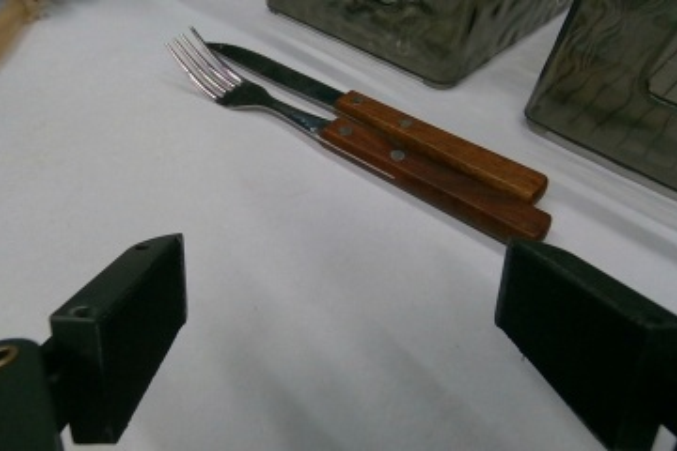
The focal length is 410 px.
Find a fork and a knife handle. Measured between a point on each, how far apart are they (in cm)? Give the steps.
Fork: at (506, 218), depth ≈ 14.4 cm
Knife handle: at (425, 139), depth ≈ 17.0 cm
Offset in the image plane ≈ 3.9 cm
Depth offset = 17.0 − 14.4 = 2.6 cm
Distance = √(offset in the image plane² + depth offset²) = √(3.9² + 2.6²) = 4.7 cm
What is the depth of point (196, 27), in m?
0.270
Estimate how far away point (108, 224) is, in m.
0.166
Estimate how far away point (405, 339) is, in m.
0.128
